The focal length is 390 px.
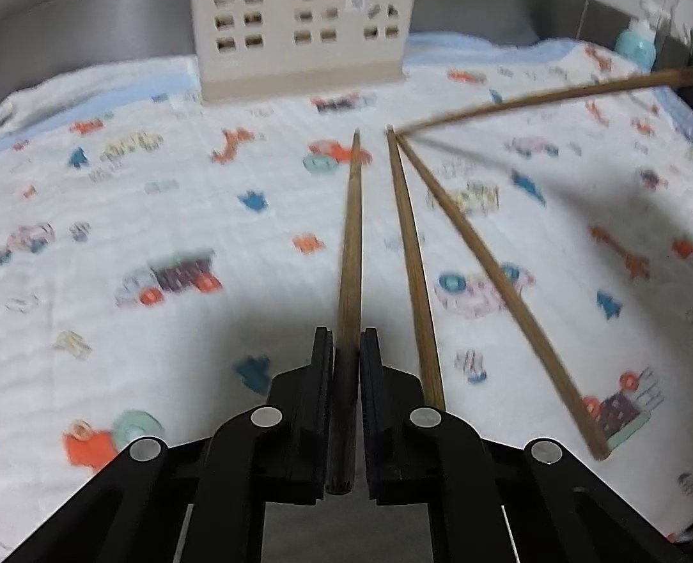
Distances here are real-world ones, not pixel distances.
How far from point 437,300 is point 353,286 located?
4.1cm

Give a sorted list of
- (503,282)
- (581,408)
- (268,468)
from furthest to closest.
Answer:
1. (503,282)
2. (581,408)
3. (268,468)

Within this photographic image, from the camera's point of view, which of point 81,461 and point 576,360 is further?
point 576,360

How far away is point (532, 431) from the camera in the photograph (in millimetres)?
141

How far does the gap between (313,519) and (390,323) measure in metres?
0.090

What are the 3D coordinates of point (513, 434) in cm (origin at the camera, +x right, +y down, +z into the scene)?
(6.7, 6.4, 14.1)

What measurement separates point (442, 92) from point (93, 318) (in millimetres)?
335

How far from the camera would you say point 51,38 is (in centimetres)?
24.4

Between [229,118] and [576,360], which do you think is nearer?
[576,360]

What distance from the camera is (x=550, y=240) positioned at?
211mm

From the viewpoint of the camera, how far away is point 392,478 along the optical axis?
0.071m

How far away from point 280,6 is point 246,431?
0.290 m

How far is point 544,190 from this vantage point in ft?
0.801

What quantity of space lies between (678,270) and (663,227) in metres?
0.046

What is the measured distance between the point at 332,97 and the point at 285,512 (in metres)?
0.300

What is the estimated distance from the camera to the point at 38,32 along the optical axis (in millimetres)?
231

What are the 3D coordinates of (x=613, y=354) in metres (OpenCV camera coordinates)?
(0.134, 0.040, 0.164)

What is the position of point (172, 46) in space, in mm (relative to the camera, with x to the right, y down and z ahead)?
(-176, -230, 315)

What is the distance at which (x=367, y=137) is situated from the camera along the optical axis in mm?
269

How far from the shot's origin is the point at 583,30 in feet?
1.629

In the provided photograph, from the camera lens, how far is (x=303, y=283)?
184 millimetres

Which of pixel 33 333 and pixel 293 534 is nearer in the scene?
pixel 293 534

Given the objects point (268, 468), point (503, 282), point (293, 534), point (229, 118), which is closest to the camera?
point (268, 468)
